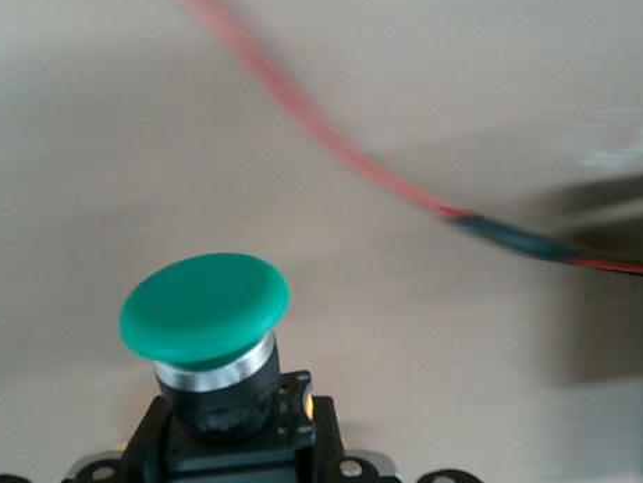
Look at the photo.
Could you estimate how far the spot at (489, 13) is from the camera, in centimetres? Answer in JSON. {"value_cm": 21.2}
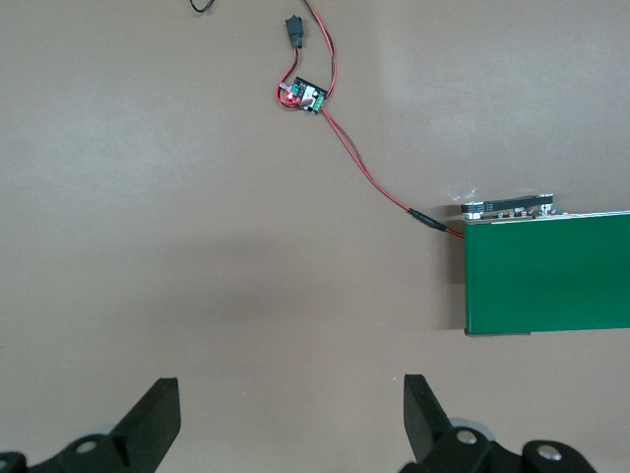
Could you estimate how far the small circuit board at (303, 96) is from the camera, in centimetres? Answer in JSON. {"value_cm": 52.4}
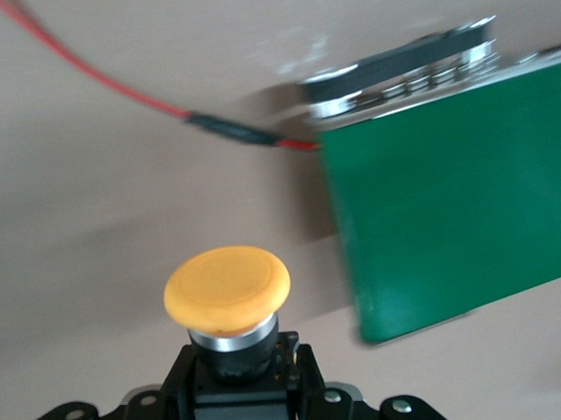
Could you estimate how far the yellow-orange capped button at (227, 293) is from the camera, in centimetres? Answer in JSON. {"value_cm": 11.6}
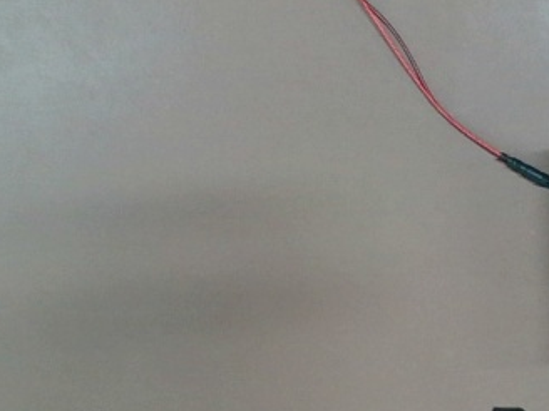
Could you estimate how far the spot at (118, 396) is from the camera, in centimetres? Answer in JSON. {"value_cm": 64.3}
